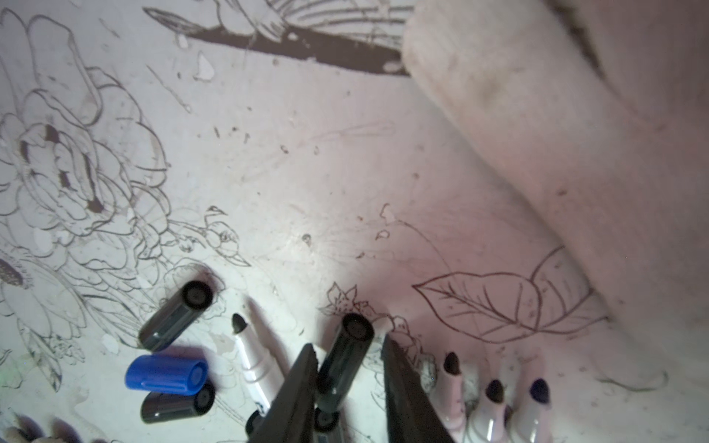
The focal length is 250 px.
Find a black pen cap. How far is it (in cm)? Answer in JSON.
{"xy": [355, 333], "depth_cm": 9.1}
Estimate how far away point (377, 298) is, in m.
0.090
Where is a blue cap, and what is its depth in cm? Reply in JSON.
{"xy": [163, 374], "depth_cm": 11.3}
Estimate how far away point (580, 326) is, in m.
0.078
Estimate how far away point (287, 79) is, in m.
0.074
